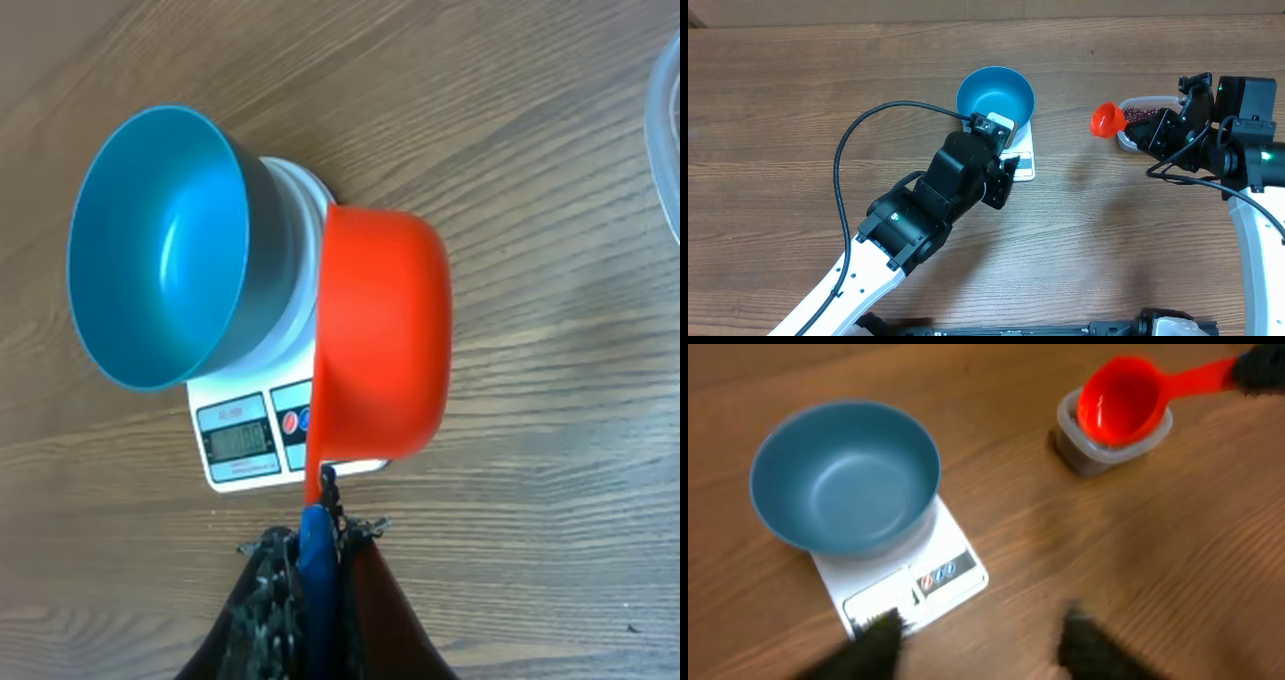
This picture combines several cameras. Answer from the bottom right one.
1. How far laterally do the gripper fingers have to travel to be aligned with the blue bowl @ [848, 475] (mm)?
left: 159 mm
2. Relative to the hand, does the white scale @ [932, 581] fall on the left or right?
left
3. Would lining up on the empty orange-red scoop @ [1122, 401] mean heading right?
yes
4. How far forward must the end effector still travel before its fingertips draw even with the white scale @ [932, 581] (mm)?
roughly 191 mm
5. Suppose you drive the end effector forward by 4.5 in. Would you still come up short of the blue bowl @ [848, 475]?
yes
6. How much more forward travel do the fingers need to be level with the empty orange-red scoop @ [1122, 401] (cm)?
roughly 18.4 cm
